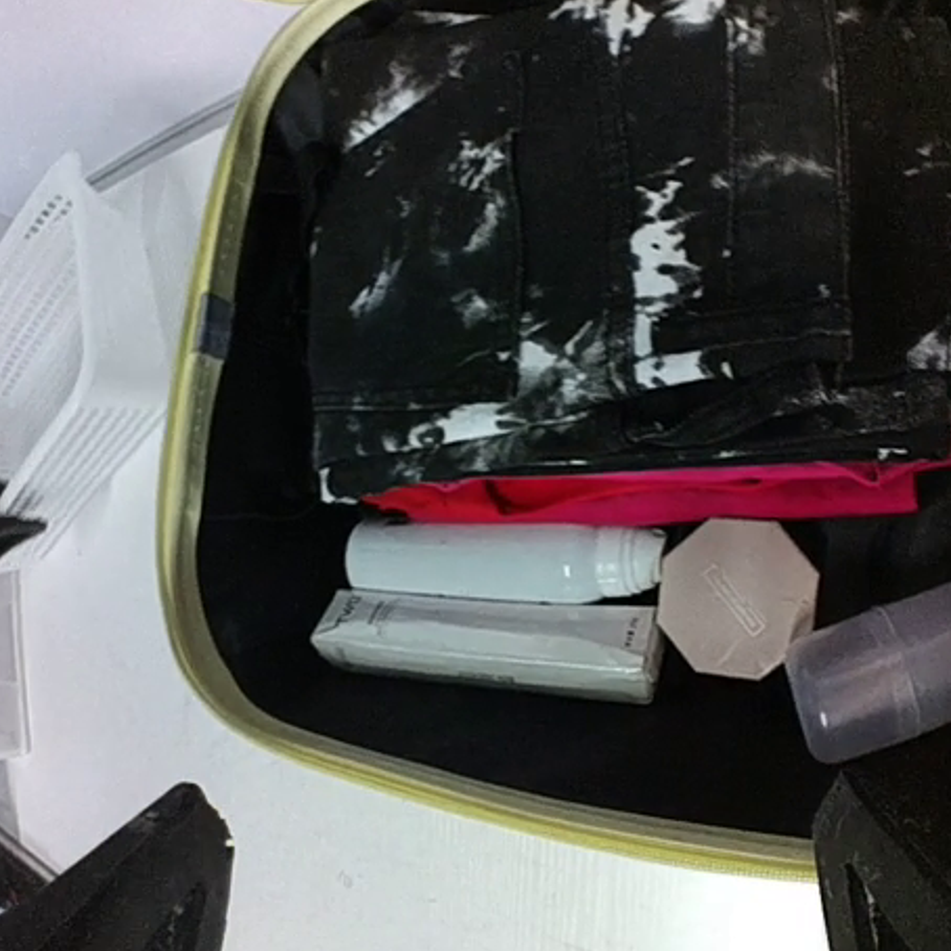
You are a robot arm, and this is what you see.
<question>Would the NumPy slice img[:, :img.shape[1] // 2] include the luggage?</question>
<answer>yes</answer>
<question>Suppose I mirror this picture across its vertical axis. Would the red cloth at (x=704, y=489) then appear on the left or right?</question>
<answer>left</answer>
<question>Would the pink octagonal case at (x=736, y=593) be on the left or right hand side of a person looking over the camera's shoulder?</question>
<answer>right</answer>
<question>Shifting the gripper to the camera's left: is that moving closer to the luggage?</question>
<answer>yes</answer>
